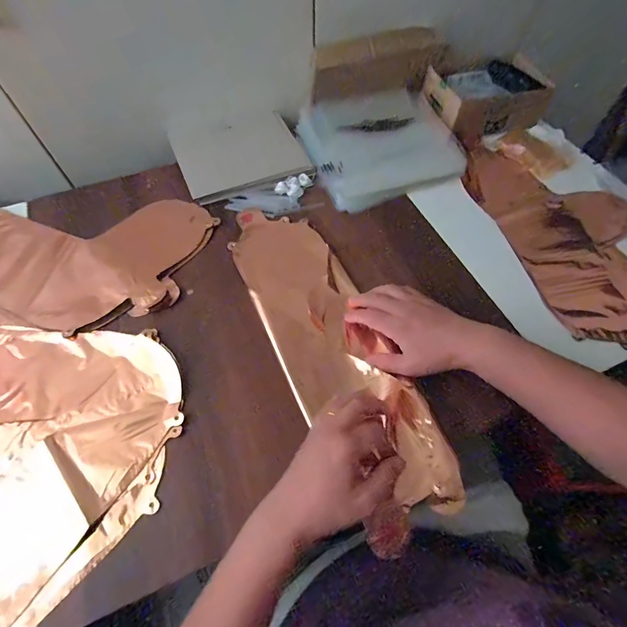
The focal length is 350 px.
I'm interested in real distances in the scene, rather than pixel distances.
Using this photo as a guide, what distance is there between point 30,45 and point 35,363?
0.44 meters

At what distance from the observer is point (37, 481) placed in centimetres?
35.2

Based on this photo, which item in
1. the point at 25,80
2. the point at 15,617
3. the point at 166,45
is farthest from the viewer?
the point at 166,45

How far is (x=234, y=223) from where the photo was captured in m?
0.53

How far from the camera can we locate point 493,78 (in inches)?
25.65

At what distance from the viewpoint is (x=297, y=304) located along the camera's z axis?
1.481ft

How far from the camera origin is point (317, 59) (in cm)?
58.6

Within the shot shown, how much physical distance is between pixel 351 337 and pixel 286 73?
46.9 centimetres

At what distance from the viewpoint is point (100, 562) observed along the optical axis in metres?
0.32

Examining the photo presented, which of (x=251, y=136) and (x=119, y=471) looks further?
(x=251, y=136)

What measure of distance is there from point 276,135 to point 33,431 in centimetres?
55.9

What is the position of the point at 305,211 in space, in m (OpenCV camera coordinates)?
(-0.013, -0.157, 0.542)

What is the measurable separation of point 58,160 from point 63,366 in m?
0.37

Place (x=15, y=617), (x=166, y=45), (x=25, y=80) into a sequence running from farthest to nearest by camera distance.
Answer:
(x=166, y=45) > (x=25, y=80) > (x=15, y=617)

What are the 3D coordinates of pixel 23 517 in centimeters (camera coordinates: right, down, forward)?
(-27.4, 19.3, 33.4)

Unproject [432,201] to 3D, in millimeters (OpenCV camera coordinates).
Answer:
(189, -179, 563)

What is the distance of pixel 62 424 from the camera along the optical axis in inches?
14.95

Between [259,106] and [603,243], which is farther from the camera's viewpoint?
[259,106]

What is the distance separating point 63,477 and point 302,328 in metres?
0.29

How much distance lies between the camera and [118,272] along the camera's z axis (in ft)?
1.58

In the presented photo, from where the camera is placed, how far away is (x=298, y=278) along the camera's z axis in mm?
475

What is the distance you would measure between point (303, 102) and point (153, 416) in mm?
556

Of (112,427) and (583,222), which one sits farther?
(583,222)
